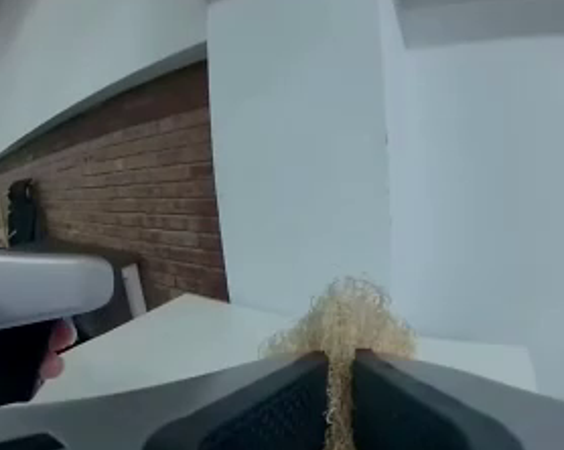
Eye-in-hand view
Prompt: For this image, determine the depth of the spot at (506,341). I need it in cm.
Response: About 53.4 centimetres from the camera.

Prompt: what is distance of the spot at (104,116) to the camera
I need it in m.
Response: It's about 1.189 metres away.

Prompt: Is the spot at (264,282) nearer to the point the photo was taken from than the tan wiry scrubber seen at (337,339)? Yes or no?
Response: no

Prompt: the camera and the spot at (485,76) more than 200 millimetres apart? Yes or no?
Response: yes

